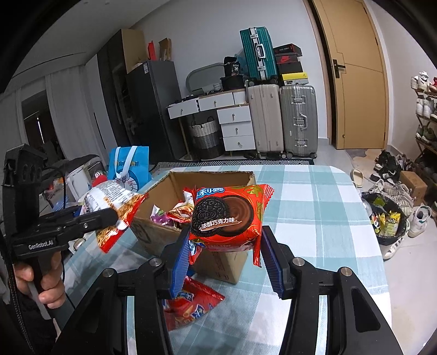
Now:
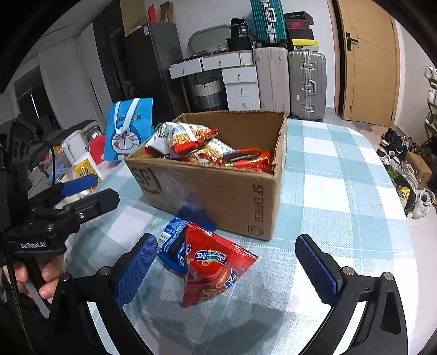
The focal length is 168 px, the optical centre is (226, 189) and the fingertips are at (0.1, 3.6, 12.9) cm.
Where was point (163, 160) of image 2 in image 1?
[150, 221]
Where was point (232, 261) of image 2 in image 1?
[199, 299]
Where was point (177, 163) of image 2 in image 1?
[160, 225]
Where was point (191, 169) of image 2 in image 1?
[169, 230]
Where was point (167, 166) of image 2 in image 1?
[152, 226]
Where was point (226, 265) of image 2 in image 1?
[192, 302]
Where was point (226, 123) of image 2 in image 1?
[204, 182]
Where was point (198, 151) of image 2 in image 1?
[180, 208]
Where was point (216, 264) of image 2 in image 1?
[184, 300]
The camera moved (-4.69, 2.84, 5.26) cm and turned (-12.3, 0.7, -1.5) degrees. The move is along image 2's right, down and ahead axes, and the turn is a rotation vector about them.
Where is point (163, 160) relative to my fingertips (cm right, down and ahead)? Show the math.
Match in image 1: (150, 221)
Lens distortion: too large to triangulate
Depth ≈ 18.3 cm
Right of the camera ≈ -7.3 cm
Down from the camera ≈ -3.3 cm
From the fingertips = (right, down, depth) - fingertips = (-7.3, -3.3, 18.3) - (0.1, 3.6, 12.9) = (-7.4, -6.9, 5.4) cm
Would closing now pinch that exact spot? no
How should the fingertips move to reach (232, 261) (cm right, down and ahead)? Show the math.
Match in image 1: (199, 299)
Lens distortion: too large to triangulate
Depth ≈ 15.6 cm
Right of the camera ≈ 0.6 cm
Down from the camera ≈ 7.1 cm
From the fingertips = (right, down, depth) - fingertips = (0.6, 7.1, 15.6) - (0.1, 3.6, 12.9) = (0.5, 3.5, 2.7) cm
Would closing now pinch that exact spot? no
